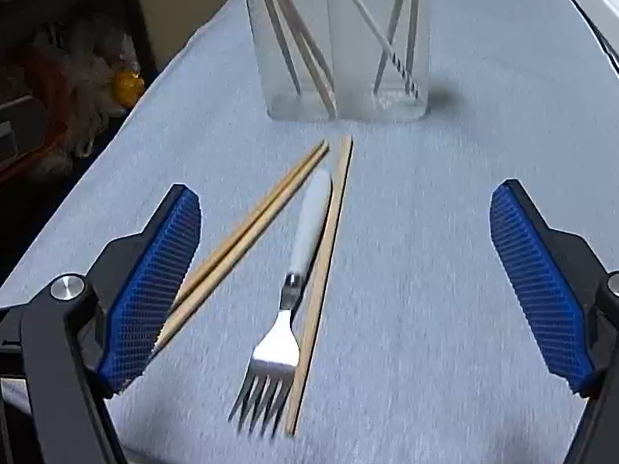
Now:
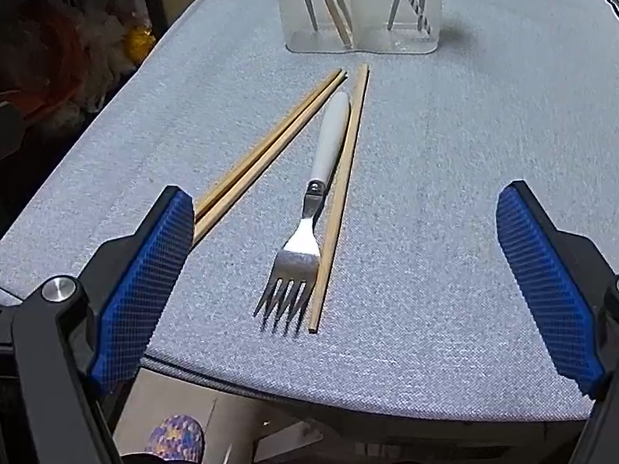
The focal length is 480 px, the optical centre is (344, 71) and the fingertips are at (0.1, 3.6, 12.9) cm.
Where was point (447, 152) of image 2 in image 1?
[431, 237]
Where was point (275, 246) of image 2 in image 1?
[251, 341]
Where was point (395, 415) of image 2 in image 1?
out of view
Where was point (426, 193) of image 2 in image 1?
[408, 284]
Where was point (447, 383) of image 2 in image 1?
out of view
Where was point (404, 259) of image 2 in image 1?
[384, 359]
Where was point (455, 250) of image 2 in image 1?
[437, 349]
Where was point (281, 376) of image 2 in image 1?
out of view
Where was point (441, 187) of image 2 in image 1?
[425, 277]
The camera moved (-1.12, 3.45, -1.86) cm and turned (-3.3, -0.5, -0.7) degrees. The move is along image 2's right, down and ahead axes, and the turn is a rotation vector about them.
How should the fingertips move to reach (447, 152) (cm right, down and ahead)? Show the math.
In image 1: (431, 237)
Lens distortion: too large to triangulate
Depth by eye ~ 30.6 cm
Right of the camera ~ 6.7 cm
Down from the camera ~ 5.3 cm
From the fingertips = (right, down, depth) - fingertips = (6.7, 5.3, 30.6) - (0.1, 3.6, 12.9) = (6.6, 1.7, 17.7) cm
Between the fingers? no
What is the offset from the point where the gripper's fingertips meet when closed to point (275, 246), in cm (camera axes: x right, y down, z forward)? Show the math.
In image 1: (251, 341)
Lens distortion: too large to triangulate
Depth by eye ~ 25.0 cm
Right of the camera ~ -3.8 cm
Down from the camera ~ 9.6 cm
From the fingertips = (right, down, depth) - fingertips = (-3.8, 9.6, 25.0) - (0.1, 3.6, 12.9) = (-3.9, 6.0, 12.1) cm
Between the fingers? no
